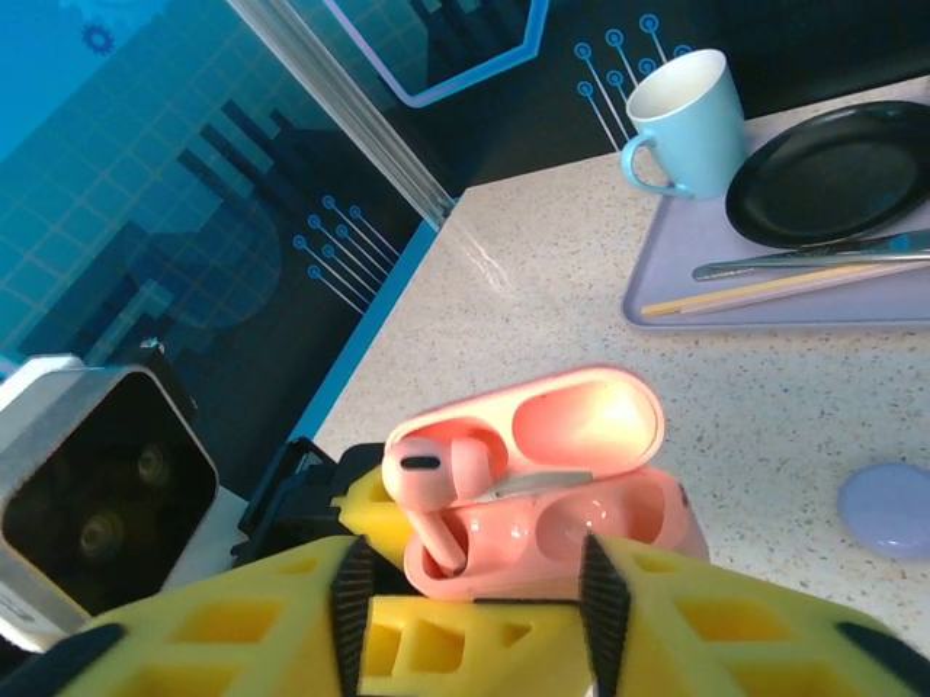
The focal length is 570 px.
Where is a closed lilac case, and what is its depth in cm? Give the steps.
Position in the image: (887, 507)
Edges: (883, 463), (883, 556)
Apparent size = 556 - 463 = 93 px
Actual size ≈ 4.7 cm
Distance from the camera = focal length * actual size / apparent size = 570 * 4.7 / 93 = 28.8 cm
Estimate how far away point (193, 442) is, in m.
0.14
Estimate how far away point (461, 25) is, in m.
0.62
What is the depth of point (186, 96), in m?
0.66
